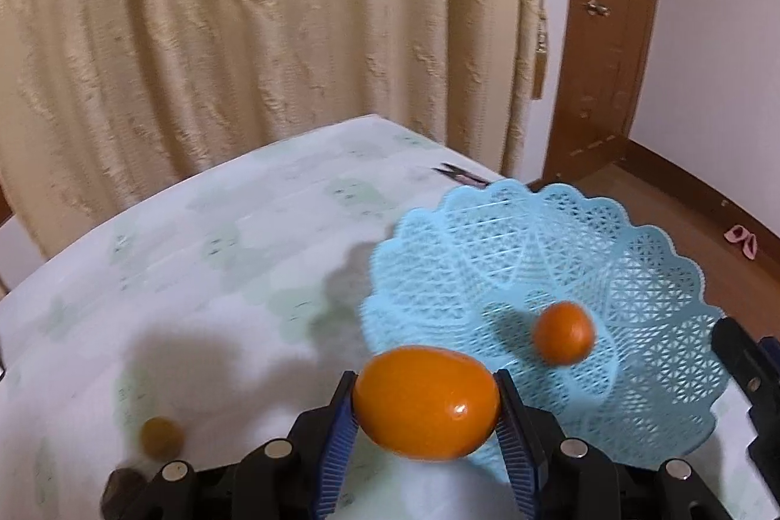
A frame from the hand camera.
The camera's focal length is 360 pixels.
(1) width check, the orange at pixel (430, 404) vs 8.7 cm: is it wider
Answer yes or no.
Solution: no
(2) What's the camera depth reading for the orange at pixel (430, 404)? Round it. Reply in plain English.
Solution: Roughly 9 cm.
